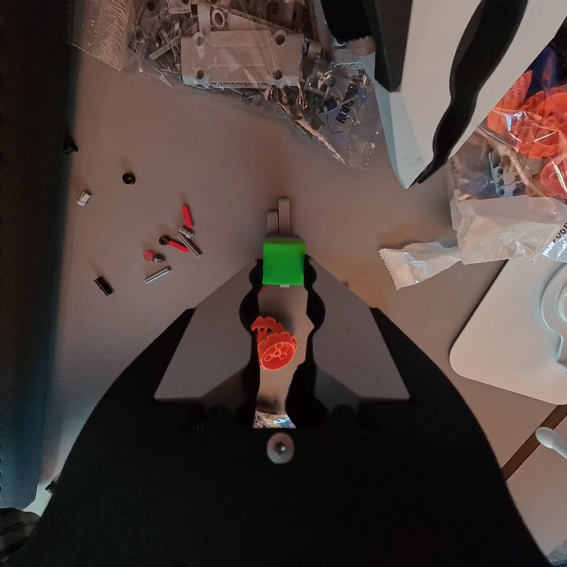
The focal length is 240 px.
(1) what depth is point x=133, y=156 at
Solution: Its depth is about 17.2 centimetres.
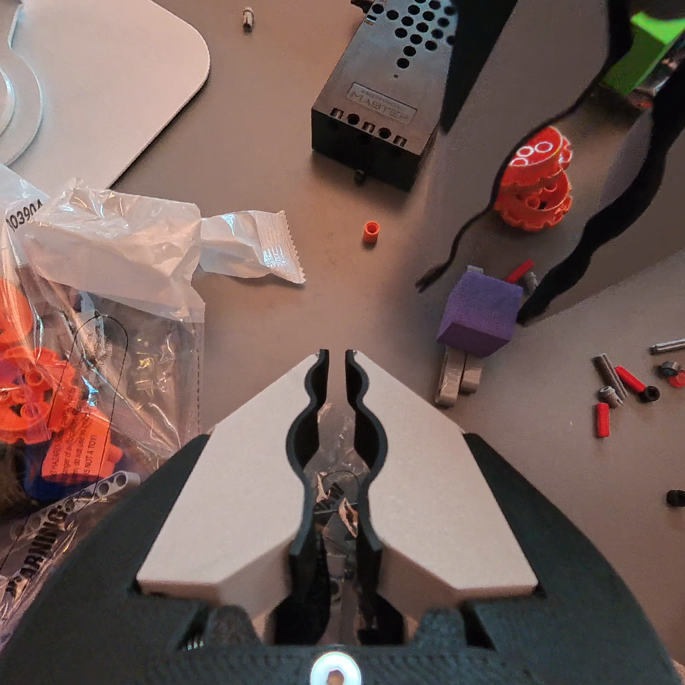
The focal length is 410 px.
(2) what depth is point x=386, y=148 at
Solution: Its depth is about 20.7 centimetres.
